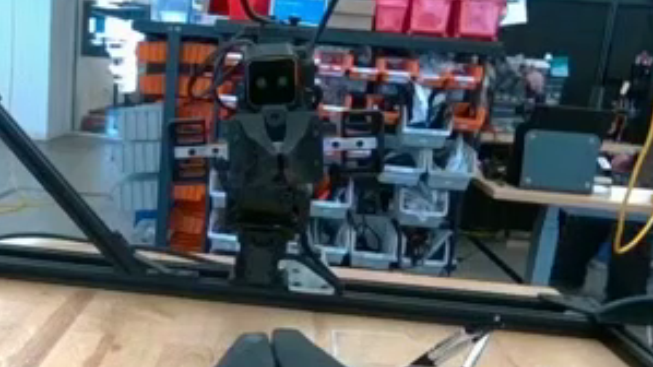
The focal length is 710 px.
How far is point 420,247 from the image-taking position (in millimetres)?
2325

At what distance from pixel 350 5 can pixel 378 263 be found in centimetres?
79.2

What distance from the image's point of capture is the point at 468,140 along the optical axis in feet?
7.50

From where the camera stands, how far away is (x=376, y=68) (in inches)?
87.34

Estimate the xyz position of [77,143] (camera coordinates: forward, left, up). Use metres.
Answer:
(4.706, 1.718, 0.286)

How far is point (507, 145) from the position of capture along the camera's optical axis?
96.01 inches

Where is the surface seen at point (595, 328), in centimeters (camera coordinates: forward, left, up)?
(78.0, -27.0, -15.1)

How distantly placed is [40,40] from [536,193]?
3.76 meters

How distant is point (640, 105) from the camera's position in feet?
12.45

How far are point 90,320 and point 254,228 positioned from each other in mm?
204

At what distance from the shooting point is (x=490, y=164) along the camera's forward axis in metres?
2.46

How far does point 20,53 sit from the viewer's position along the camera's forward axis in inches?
186.77

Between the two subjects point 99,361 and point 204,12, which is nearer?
point 99,361

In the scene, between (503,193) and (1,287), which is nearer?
(1,287)

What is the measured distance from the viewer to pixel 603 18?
4490mm

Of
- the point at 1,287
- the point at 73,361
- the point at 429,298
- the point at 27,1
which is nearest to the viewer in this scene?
the point at 73,361

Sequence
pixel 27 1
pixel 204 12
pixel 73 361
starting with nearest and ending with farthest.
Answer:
pixel 73 361 < pixel 204 12 < pixel 27 1

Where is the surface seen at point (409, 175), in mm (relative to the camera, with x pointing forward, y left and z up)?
(2224, -236, 19)

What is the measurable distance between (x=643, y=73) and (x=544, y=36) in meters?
0.65

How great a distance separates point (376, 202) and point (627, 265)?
849 mm

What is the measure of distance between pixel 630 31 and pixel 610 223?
7.872 ft

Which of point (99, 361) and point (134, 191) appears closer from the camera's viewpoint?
point (99, 361)

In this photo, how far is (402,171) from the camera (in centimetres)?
222.7
